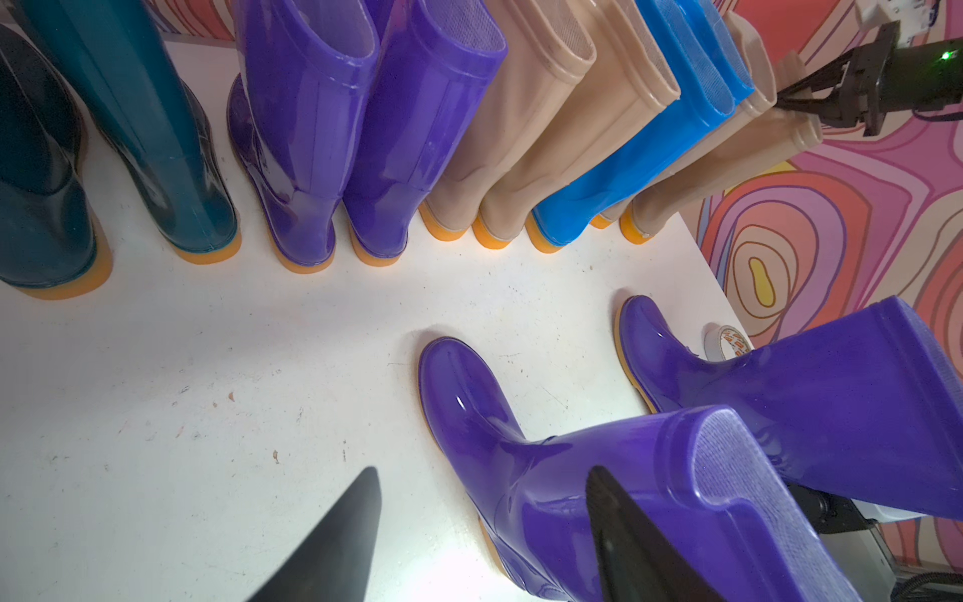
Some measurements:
### Which one is closer to the fingertips here, the paper-stuffed beige rubber boot at column 627, row 91 or the glossy purple rubber boot at column 687, row 460?
the glossy purple rubber boot

